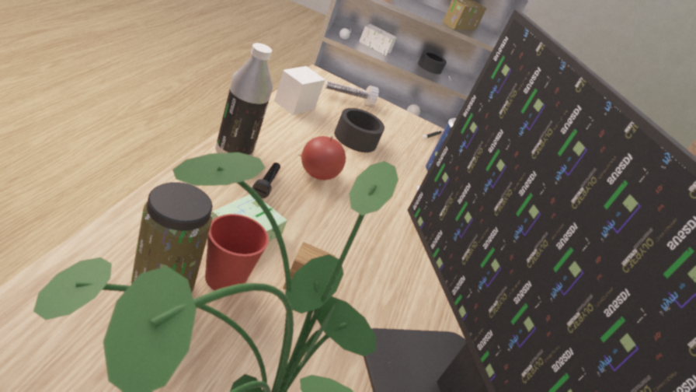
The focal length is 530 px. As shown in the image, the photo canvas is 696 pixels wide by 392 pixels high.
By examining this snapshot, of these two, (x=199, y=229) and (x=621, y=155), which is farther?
(x=199, y=229)

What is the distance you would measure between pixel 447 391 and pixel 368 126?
635 mm

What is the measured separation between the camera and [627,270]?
1.437ft

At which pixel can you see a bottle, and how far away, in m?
(246, 104), 0.854 m

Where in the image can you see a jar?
(173, 230)

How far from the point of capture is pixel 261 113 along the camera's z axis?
0.879 metres

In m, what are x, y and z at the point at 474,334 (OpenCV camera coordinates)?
(0.145, 0.158, 0.610)

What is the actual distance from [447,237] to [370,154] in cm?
45.1

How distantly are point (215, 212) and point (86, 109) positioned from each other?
1441mm

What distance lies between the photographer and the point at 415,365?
2.274ft

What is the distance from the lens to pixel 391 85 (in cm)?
237.2

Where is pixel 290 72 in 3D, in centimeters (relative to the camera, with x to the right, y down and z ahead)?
(-11.8, -25.5, 110.1)

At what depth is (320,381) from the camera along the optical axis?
1.409ft

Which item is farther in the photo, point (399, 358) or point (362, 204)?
point (399, 358)

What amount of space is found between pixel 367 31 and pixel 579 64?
1717mm

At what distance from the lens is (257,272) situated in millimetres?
737

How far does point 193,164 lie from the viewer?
1.089 feet

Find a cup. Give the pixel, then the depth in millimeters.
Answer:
(234,240), 707 millimeters

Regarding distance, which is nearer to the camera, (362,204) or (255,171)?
(255,171)

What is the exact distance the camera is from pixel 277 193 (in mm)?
893
